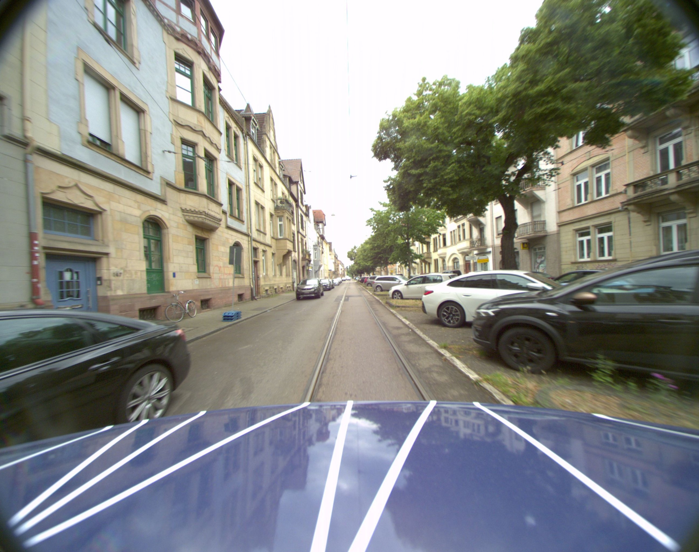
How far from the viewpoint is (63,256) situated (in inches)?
238

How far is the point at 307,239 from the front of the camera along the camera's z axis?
134ft

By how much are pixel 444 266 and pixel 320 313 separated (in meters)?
33.4

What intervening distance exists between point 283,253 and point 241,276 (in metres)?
7.81

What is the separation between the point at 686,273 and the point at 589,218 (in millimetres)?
17222

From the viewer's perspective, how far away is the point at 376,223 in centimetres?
1597

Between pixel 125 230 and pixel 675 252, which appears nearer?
pixel 125 230

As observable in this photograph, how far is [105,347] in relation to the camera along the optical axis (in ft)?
7.99

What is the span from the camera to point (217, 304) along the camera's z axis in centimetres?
1264

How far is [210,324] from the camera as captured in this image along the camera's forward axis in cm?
959

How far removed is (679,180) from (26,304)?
2208cm

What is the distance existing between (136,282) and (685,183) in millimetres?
21231

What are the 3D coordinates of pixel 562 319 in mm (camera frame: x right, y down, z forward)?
(2701, 516, 3130)

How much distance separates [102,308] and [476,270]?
102ft

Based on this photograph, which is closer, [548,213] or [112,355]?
[112,355]

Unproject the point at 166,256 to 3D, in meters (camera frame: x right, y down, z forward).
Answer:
(-7.09, -0.85, 9.45)

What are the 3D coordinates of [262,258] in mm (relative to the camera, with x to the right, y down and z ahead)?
(-7050, -1584, 19577)

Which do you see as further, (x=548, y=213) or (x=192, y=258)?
(x=548, y=213)

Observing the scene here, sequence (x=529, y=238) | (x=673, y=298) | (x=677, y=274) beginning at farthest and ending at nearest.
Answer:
(x=529, y=238)
(x=673, y=298)
(x=677, y=274)

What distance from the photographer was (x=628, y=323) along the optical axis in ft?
8.97

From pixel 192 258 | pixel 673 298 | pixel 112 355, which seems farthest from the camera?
pixel 192 258

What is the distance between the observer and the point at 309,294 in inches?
713

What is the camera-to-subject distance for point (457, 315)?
20.5 ft
